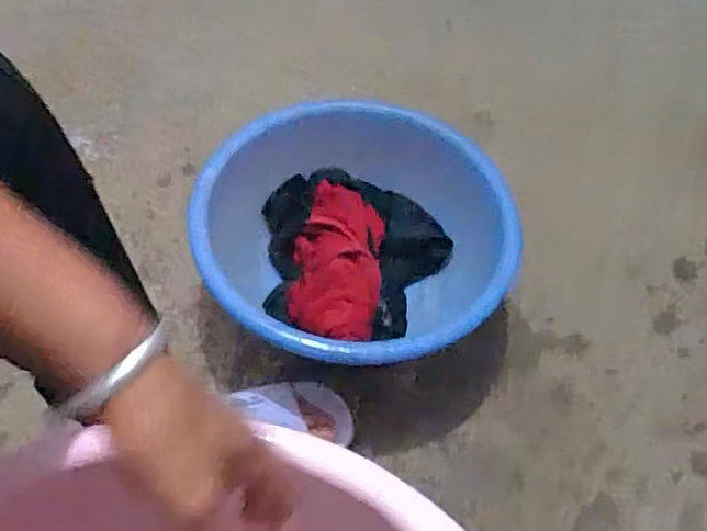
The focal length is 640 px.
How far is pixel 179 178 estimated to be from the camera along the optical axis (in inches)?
34.07

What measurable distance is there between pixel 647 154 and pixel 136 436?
98.4 centimetres

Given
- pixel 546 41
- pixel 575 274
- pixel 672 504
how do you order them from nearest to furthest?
1. pixel 672 504
2. pixel 575 274
3. pixel 546 41

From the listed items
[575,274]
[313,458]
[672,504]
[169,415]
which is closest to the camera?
[169,415]

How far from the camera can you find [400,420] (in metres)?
0.749

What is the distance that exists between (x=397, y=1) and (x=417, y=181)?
618mm

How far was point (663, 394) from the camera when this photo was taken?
757 mm

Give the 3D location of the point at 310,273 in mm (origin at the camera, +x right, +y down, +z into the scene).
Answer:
(-49, 9, 718)

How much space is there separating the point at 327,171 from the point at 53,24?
672mm

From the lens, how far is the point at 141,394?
26.6cm

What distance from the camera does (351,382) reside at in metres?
0.757

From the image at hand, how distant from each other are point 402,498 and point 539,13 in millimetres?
982

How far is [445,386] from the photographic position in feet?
2.449

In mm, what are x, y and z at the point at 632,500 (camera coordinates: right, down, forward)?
(299, 252, 682)

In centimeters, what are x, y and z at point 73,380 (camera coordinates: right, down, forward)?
(-11.7, 4.8, 26.6)

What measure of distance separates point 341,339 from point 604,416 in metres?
0.333

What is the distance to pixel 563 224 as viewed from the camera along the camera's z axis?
1.006m

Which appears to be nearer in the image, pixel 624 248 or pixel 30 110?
pixel 30 110

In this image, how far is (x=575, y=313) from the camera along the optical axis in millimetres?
828

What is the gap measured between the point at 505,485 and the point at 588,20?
33.98 inches

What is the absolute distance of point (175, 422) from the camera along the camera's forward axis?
273mm

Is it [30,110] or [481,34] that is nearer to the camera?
[30,110]

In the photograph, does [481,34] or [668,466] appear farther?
[481,34]
